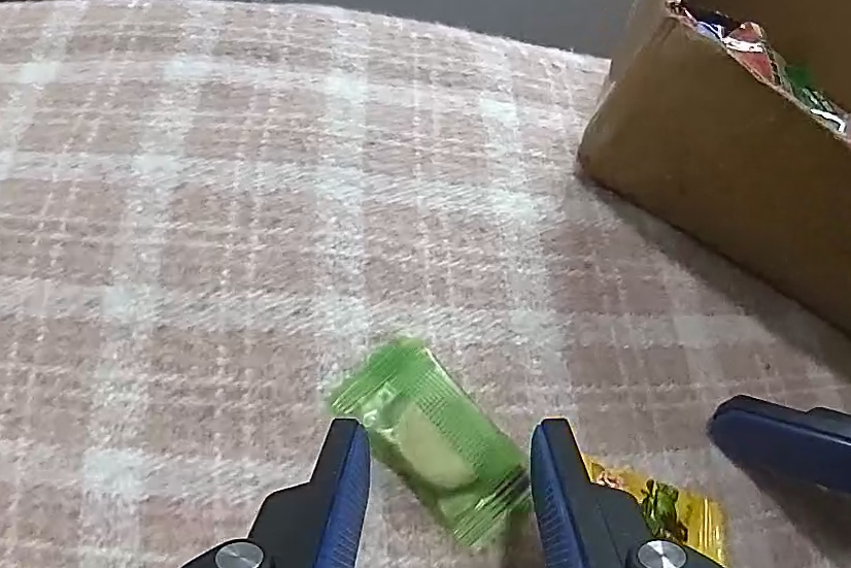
The overall length of the green snack packet works out to 4.5 cm.
In this image, the depth of the green snack packet is roughly 12.4 cm.
The real-world distance between the cardboard box near (791, 198) and the green snack packet near (429, 444) is approximately 11.3 cm.
Between the cardboard box and the plaid cloth, the one that comes first in depth is the plaid cloth.
